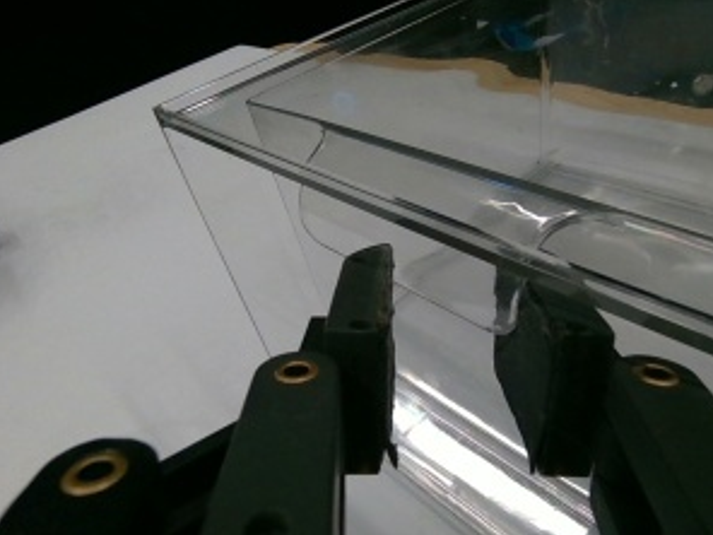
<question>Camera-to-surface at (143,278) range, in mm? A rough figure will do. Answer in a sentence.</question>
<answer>The distance between the lens and the surface at (143,278) is 291mm.</answer>
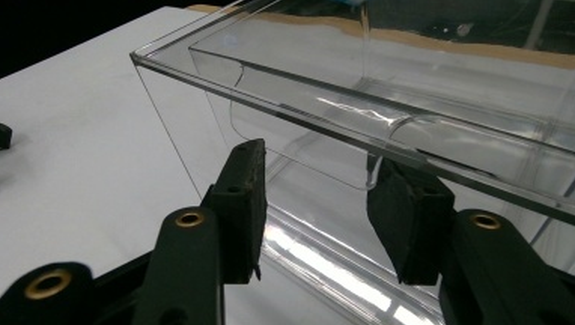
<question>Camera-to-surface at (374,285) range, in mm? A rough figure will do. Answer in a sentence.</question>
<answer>The distance between the lens and the surface at (374,285) is 166mm.</answer>
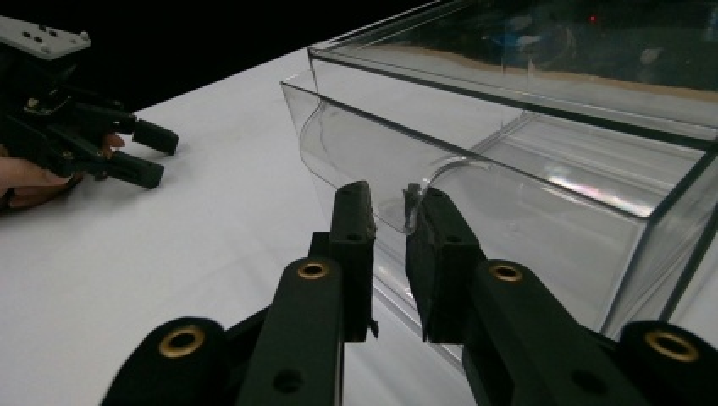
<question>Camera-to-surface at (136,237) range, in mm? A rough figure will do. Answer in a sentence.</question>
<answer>The distance between the lens and the surface at (136,237) is 275mm.</answer>
